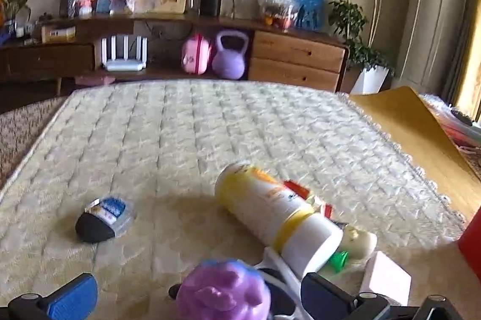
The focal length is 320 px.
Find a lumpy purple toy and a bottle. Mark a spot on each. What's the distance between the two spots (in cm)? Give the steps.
Lumpy purple toy: at (223, 299), depth ≈ 15.6 cm
Bottle: at (272, 211), depth ≈ 22.7 cm
Difference in the image plane ≈ 5.9 cm
Depth difference = 22.7 - 15.6 = 7.1 cm
Total distance = sqrt(difference in the image plane^2 + depth difference^2) = sqrt(5.9^2 + 7.1^2) = 9.2 cm
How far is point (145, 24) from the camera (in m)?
1.671
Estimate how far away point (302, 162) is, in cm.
36.5
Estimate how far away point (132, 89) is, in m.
0.499
